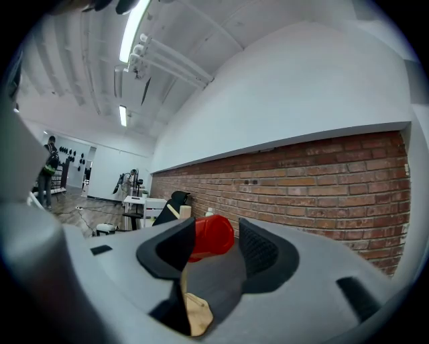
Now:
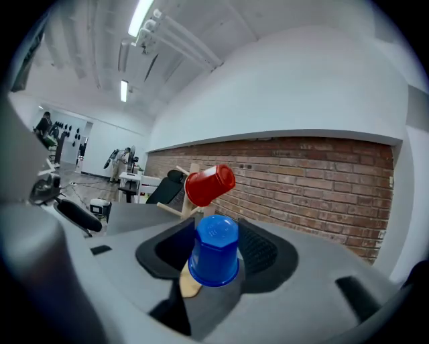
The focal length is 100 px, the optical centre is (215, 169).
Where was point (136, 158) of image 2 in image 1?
[140, 181]
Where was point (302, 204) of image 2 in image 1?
[318, 216]
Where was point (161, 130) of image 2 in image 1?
[163, 150]
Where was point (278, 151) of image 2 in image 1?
[284, 161]
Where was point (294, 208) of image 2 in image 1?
[309, 222]
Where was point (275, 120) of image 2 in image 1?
[275, 129]
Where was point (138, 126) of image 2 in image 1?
[140, 148]
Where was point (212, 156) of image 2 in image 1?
[215, 174]
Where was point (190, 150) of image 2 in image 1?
[192, 169]
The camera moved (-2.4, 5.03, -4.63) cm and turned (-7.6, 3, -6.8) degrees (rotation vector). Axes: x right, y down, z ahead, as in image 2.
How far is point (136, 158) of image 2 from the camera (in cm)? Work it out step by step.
Same point in image 1: (140, 181)
Lens distortion: too large to triangulate
Depth ~ 254.1 cm
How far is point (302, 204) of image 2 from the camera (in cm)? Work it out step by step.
Same point in image 1: (318, 216)
Lens distortion: too large to triangulate
Depth ~ 48.2 cm
